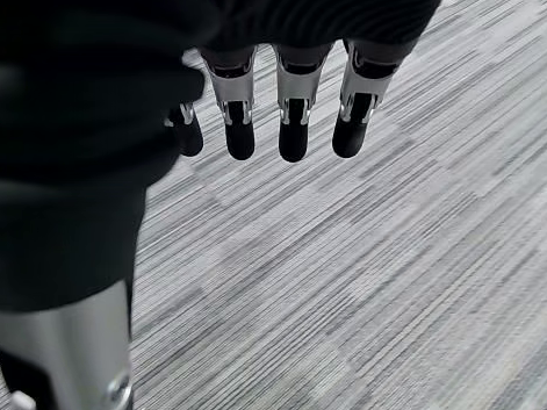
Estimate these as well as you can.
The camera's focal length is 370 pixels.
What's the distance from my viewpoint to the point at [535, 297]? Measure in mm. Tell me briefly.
That's 700 mm.
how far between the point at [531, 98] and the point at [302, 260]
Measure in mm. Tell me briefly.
Somewhere around 771 mm.
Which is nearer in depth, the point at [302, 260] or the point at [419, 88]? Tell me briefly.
The point at [302, 260], by the look of it.
